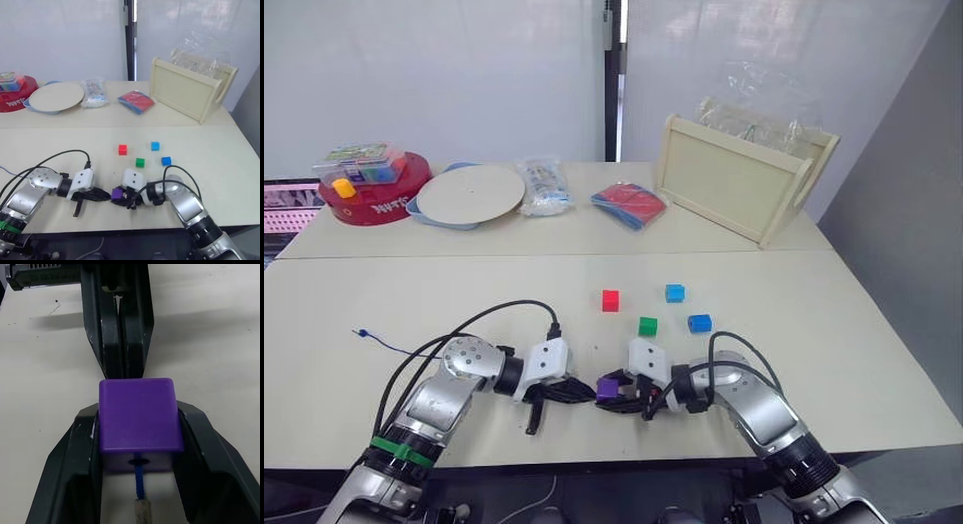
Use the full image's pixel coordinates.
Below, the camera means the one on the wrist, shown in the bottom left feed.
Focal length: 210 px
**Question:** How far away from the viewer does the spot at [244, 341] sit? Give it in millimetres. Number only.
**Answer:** 137

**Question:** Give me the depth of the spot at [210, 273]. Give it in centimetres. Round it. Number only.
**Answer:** 18

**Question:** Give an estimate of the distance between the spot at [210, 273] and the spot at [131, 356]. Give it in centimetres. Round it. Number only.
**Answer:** 14

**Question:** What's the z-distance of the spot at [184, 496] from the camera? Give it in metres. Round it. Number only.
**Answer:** 0.07

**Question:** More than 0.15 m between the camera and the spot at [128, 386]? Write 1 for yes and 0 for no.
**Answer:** 0

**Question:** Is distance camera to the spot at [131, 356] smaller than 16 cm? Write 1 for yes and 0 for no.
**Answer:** 1

